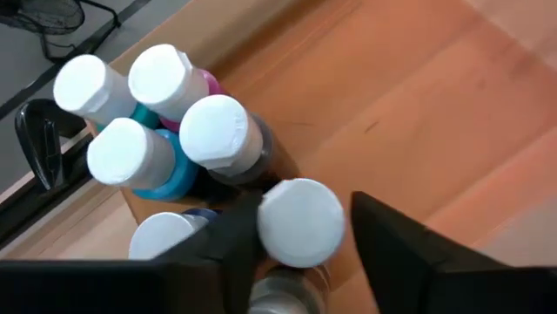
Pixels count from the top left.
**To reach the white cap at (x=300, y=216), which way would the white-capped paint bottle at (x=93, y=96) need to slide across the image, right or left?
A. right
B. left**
A

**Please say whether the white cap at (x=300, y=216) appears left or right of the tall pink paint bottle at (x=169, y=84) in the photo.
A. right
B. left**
A

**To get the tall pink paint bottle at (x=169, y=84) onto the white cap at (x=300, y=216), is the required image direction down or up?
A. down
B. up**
A

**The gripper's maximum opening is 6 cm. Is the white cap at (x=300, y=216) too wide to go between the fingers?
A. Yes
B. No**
B

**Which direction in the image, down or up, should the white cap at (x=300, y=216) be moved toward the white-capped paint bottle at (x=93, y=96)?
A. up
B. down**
A

